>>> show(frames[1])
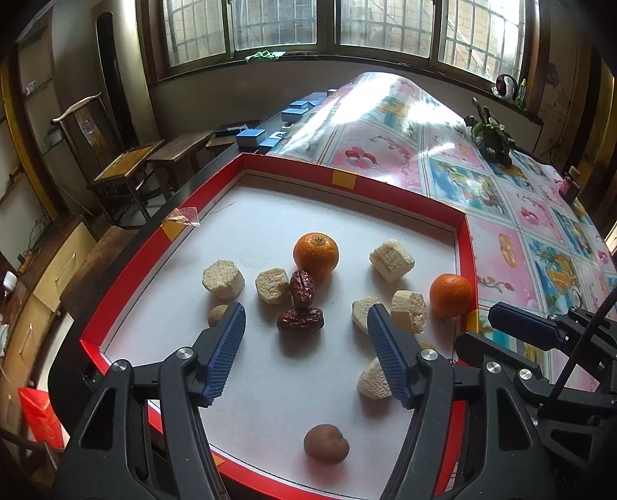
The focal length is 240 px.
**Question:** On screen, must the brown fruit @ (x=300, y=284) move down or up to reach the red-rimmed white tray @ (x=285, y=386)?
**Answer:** down

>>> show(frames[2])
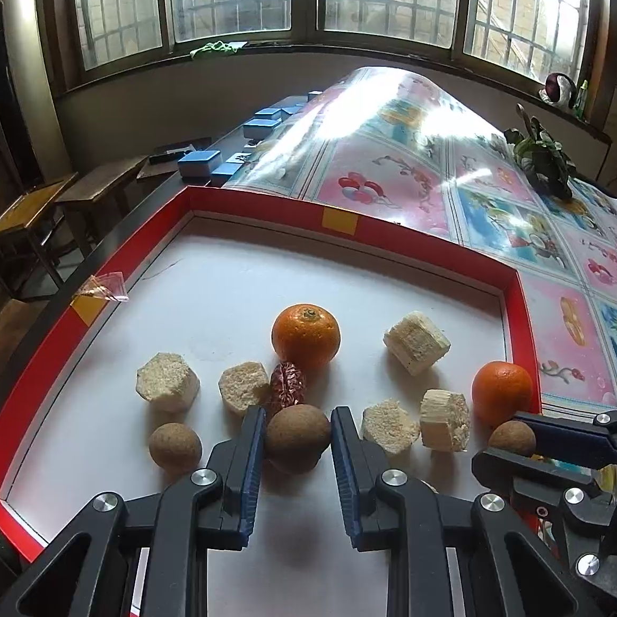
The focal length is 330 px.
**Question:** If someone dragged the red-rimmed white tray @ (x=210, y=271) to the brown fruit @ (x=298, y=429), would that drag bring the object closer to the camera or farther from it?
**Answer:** closer

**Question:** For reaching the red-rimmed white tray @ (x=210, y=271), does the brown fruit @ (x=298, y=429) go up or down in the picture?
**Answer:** up

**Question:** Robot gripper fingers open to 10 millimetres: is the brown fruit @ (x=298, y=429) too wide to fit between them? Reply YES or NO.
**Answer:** YES

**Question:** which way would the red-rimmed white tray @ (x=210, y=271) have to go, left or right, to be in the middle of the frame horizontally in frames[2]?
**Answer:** right

